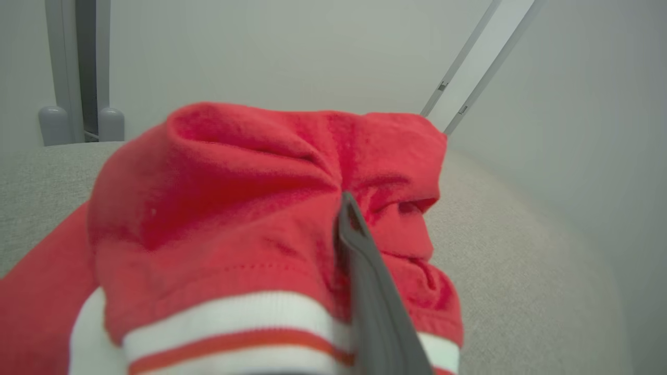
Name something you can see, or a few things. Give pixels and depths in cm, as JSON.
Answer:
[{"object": "seat", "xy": [520, 234], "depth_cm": 39.1}]

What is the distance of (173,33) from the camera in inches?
17.01

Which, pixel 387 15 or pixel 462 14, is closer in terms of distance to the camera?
pixel 387 15

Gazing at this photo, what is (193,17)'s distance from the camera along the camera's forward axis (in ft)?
1.424

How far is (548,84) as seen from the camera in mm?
701

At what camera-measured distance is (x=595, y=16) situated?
1.961 ft

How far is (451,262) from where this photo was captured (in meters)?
0.262

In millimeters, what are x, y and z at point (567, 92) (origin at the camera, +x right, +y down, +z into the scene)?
(650, -257, 672)

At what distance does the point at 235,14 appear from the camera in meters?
0.470

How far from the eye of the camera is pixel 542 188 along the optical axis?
0.726 meters

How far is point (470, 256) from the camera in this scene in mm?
285

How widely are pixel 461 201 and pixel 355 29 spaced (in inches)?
20.23

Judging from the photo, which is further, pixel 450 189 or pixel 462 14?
pixel 462 14

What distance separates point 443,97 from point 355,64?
518 mm

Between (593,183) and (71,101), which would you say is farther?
(593,183)

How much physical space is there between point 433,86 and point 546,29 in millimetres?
402

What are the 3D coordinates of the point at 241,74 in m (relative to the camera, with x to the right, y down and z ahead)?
(-0.196, -0.243, 0.552)

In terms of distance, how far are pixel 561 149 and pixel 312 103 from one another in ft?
2.346
